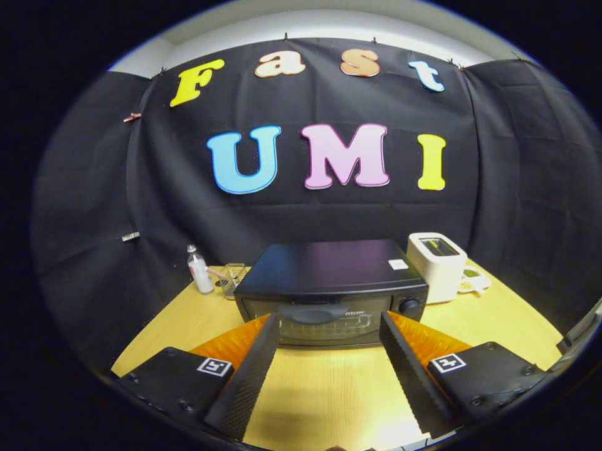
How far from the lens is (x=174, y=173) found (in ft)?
2.533

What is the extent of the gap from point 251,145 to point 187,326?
0.785m

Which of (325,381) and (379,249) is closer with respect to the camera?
(325,381)

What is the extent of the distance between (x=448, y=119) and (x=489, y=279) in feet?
2.964

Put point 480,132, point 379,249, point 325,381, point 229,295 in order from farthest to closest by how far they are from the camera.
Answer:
point 480,132
point 229,295
point 379,249
point 325,381

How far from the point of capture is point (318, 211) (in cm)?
84.9

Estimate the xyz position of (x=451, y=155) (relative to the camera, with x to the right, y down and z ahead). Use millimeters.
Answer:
(728, -421, 762)

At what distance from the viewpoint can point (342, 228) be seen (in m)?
0.864

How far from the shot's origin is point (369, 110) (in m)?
0.734

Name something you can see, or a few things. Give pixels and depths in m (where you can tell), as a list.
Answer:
- wooden table (332, 388)
- black toaster oven (329, 291): 0.297 m
- small clear bottle (199, 269)
- white toaster (438, 266): 0.404 m

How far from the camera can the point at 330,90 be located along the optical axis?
0.711m

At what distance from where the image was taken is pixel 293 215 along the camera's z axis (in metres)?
0.857

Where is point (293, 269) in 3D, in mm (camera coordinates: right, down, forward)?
(-16, 95, 384)

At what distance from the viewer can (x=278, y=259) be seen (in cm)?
43.4

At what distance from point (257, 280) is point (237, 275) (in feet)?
1.180

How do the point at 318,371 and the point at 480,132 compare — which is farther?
the point at 480,132

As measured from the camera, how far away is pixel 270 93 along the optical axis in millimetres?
718

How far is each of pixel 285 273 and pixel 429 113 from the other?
104.4 centimetres
